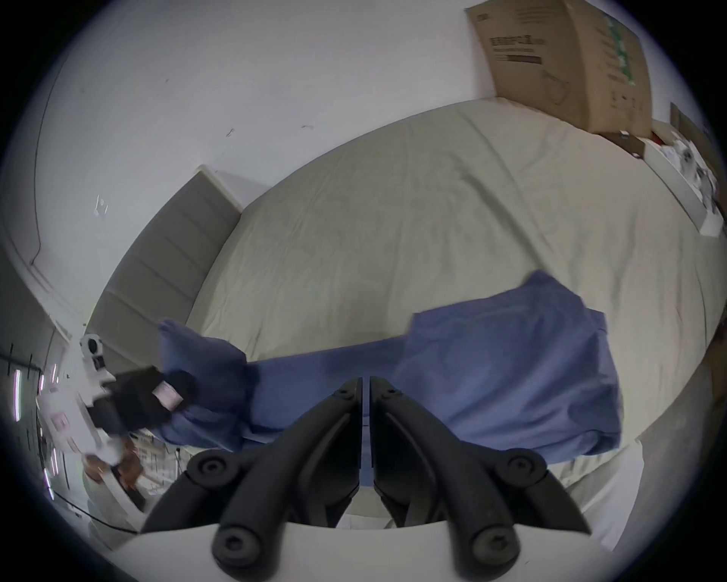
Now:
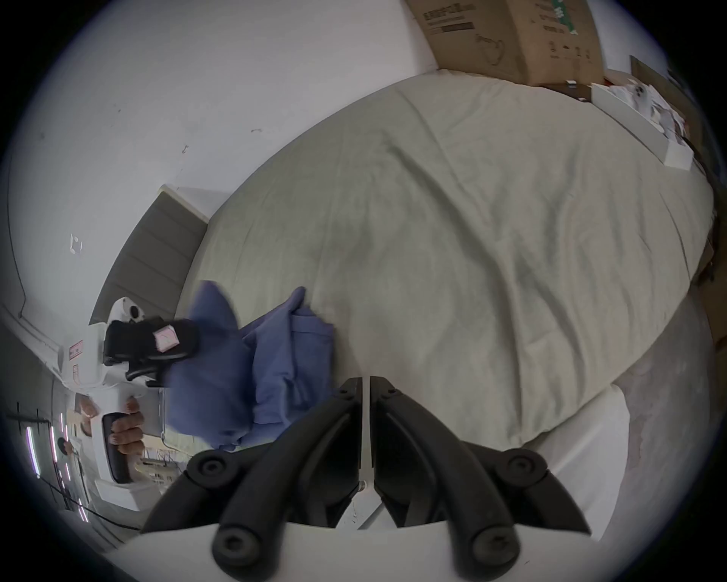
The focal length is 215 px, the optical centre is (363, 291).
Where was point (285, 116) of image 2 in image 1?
[340, 119]
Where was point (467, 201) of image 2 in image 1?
[549, 254]
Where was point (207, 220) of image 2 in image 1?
[241, 209]
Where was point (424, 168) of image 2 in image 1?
[505, 208]
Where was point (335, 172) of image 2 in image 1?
[403, 189]
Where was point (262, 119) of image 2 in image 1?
[315, 117]
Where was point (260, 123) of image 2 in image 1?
[313, 121]
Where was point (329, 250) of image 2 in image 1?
[403, 276]
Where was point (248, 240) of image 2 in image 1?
[294, 242]
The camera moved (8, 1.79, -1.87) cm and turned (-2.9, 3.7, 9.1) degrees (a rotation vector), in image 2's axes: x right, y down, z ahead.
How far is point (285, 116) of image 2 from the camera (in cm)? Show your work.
In image 1: (340, 119)
Lens distortion: too large to triangulate
Estimated depth ≈ 74.1 cm
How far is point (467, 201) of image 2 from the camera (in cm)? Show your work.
In image 1: (549, 254)
Lens distortion: too large to triangulate
Estimated depth ≈ 22.9 cm
